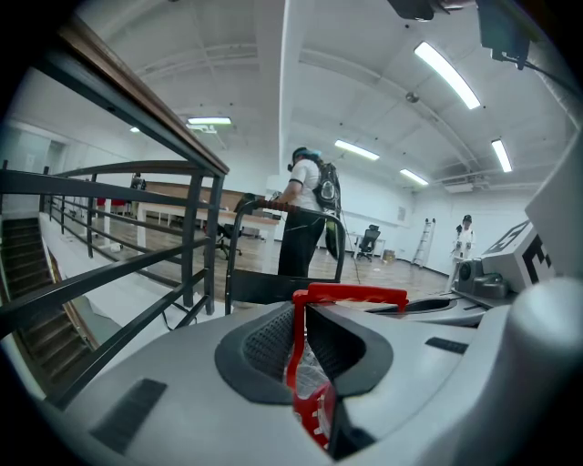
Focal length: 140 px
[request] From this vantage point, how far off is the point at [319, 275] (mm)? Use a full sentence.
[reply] The camera is separated from the point at [319, 275] by 2145mm.
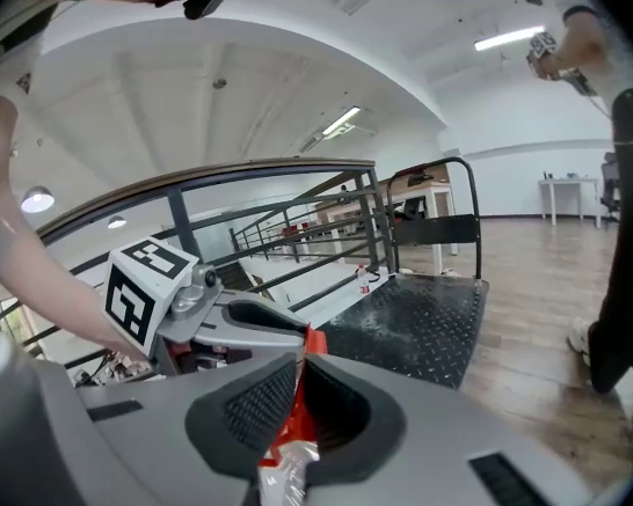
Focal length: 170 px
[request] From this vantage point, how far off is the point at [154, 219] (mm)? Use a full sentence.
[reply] The camera is separated from the point at [154, 219] by 4540mm.
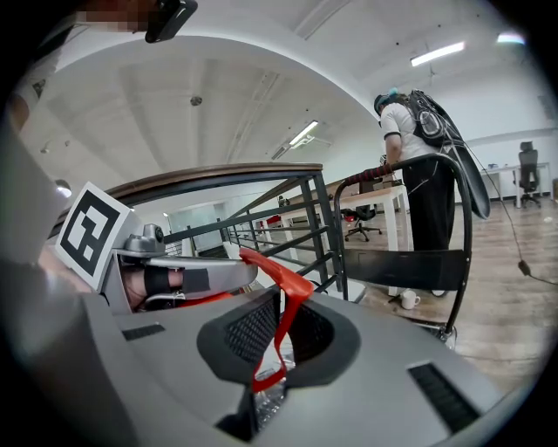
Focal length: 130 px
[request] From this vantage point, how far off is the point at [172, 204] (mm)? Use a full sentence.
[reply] The camera is separated from the point at [172, 204] by 4830mm.
